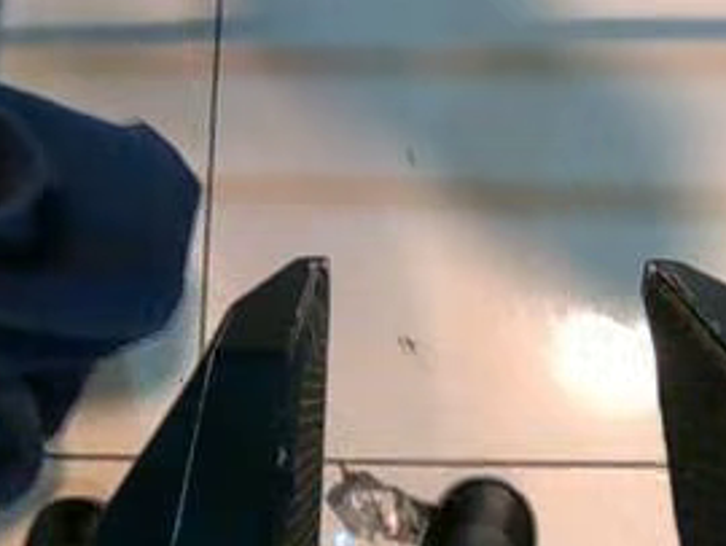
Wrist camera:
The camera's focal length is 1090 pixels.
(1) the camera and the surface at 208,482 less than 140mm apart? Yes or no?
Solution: Yes
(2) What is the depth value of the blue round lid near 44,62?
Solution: Not in view
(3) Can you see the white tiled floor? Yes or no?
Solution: Yes
